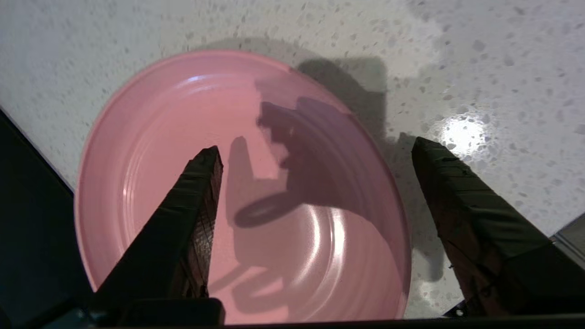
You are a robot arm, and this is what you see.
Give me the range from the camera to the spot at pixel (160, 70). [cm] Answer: 17.2 centimetres
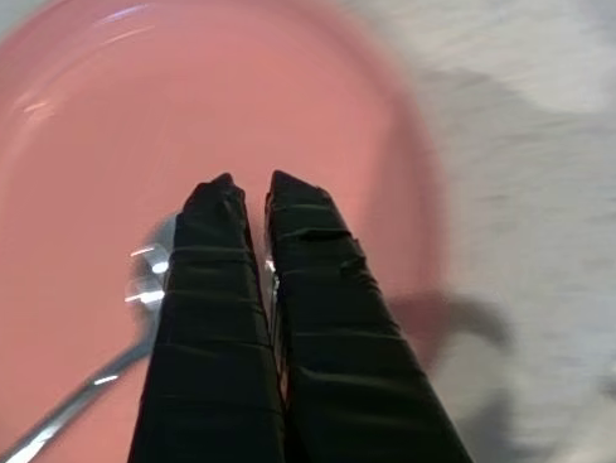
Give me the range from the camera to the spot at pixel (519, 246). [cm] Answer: 25.6 centimetres
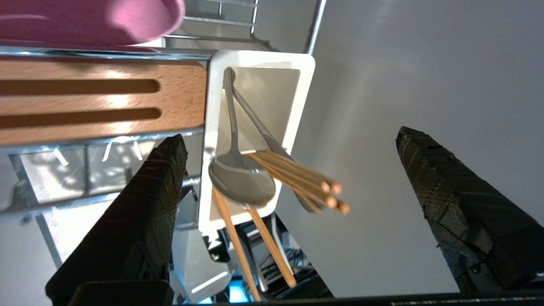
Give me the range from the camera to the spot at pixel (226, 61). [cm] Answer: 22.9 centimetres
